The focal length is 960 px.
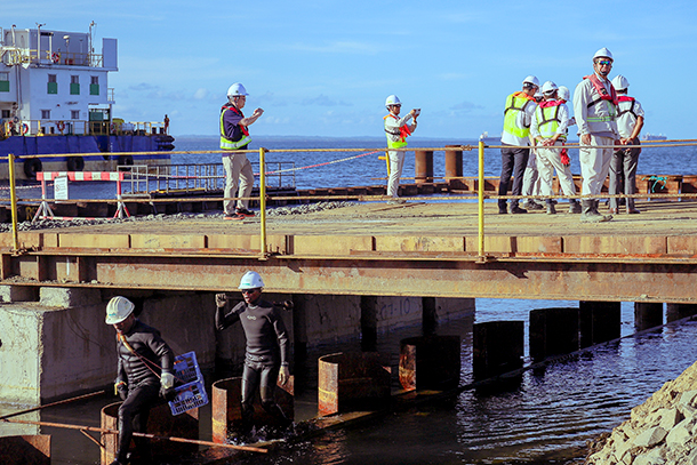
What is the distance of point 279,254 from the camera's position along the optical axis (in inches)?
427

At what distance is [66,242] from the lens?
12.5m

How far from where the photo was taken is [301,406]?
13.3 m

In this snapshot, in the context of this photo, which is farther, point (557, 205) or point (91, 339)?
point (557, 205)

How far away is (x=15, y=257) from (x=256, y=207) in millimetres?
8025

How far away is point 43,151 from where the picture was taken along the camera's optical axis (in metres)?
58.7

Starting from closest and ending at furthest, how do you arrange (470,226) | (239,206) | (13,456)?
1. (13,456)
2. (470,226)
3. (239,206)

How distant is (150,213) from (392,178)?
9053 mm

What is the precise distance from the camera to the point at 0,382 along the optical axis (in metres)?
13.0

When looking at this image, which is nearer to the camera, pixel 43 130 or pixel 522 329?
pixel 522 329

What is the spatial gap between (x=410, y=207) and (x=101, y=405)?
6.29m

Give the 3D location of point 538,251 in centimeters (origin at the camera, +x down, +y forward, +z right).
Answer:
(20, 959, 192)

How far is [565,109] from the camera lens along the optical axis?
45.2 ft

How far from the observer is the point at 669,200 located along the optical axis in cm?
1757

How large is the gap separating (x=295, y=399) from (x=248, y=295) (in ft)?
13.0

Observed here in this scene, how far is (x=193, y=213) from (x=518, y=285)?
1466 centimetres

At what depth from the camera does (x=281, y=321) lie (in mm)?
10221

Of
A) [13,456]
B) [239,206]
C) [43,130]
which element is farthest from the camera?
[43,130]

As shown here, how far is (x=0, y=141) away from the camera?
5509cm

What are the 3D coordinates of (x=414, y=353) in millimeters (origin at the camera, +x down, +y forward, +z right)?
(1638, 13048, 893)

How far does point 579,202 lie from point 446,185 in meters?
10.4

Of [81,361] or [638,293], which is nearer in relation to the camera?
[638,293]

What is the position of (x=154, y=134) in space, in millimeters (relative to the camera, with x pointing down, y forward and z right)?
(-6784, 66841, -13294)
